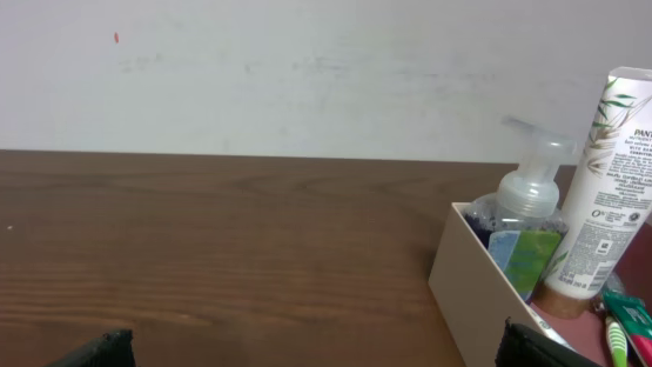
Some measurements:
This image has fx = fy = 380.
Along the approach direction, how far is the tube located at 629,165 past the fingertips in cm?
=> 19.2 cm
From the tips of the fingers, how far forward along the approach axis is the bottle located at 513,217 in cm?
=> 18.8 cm
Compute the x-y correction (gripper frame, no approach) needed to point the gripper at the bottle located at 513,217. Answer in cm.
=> 15.6 cm right, 5.9 cm down
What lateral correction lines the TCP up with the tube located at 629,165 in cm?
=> 23.3 cm right
